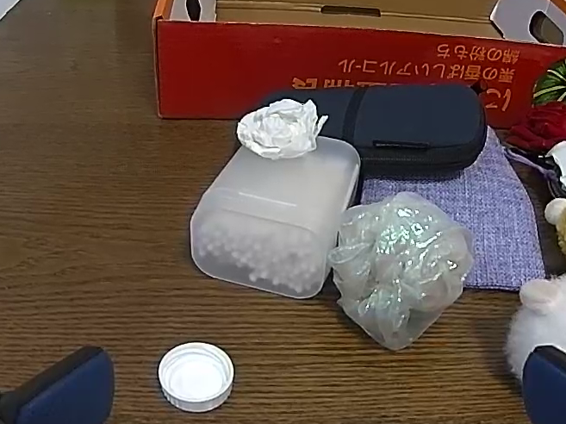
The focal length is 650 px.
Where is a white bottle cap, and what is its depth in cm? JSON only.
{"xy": [193, 372], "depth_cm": 25.3}
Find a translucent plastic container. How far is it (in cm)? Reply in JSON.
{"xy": [264, 228], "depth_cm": 28.7}
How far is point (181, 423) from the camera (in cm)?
24.2
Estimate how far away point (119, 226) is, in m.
0.335
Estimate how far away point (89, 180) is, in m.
0.368
